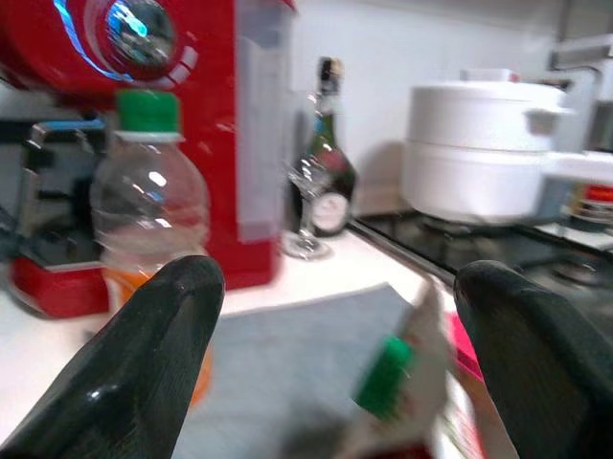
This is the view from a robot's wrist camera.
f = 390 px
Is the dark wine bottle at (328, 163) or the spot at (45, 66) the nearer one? The spot at (45, 66).
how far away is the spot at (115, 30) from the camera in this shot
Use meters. 0.267 m.
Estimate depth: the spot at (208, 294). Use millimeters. 87 mm.
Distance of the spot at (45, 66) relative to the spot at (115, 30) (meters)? 0.052 m.
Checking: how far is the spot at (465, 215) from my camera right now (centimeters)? 48.2 cm.
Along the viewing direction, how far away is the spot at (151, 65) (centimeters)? 28.5 cm.
